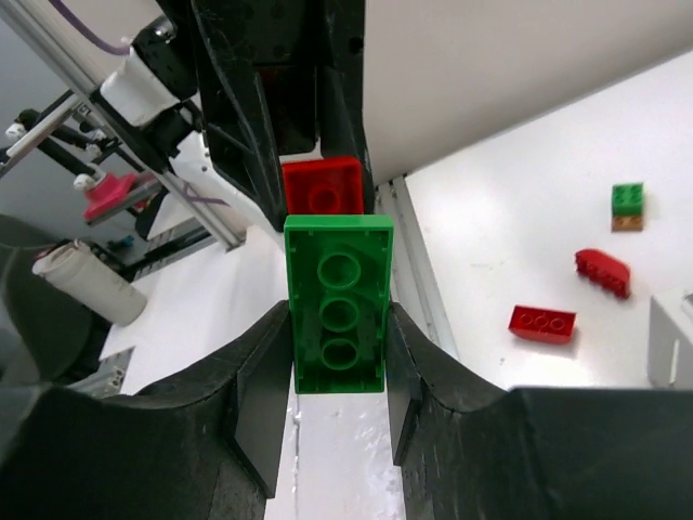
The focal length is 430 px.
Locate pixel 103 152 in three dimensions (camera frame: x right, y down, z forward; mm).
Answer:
(-750, -311, 1250)

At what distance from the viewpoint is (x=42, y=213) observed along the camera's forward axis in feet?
7.752

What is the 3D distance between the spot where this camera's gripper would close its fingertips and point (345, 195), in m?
0.051

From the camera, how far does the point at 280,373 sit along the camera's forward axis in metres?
0.117

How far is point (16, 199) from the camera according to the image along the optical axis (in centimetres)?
229.1

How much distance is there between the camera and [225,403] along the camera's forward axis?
0.233 feet

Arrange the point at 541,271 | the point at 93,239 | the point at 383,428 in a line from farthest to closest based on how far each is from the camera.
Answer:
the point at 93,239 → the point at 541,271 → the point at 383,428

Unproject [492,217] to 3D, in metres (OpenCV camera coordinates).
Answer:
(0.196, -0.057, 0.612)

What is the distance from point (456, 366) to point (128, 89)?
1.520 feet

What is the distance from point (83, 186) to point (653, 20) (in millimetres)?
1450

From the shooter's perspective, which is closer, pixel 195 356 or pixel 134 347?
pixel 195 356

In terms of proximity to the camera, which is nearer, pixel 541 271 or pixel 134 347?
pixel 541 271

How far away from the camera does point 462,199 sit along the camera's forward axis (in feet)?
2.182

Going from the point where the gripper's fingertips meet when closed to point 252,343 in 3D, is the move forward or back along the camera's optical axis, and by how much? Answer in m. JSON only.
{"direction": "back", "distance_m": 0.047}

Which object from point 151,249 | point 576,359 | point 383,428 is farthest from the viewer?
point 151,249

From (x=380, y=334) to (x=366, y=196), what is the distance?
68 millimetres

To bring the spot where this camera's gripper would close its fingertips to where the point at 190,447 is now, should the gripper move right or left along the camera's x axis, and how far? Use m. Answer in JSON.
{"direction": "left", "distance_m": 0.016}

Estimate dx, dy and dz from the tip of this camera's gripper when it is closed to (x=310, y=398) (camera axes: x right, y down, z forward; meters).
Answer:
(-0.053, 0.163, 0.399)

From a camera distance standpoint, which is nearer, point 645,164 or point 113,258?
point 645,164

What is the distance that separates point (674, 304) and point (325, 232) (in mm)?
293

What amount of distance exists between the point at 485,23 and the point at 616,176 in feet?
1.033

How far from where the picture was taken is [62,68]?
59.3 cm

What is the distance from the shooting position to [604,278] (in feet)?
1.478

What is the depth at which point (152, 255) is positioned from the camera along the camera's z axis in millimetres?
1038

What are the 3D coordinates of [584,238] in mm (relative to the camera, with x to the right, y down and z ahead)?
(281, -22, 519)

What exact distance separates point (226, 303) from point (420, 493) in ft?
2.391

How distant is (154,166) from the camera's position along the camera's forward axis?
53.7 cm
